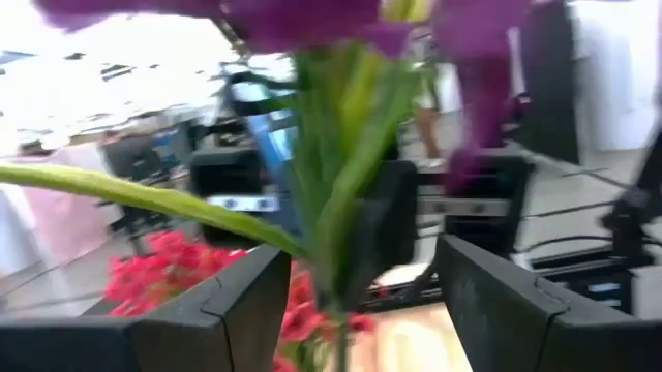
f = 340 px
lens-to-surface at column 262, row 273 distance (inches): 3.0
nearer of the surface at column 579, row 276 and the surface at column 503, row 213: surface at column 503, row 213
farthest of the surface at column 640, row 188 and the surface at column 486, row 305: surface at column 640, row 188
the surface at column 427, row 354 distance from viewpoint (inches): 24.2
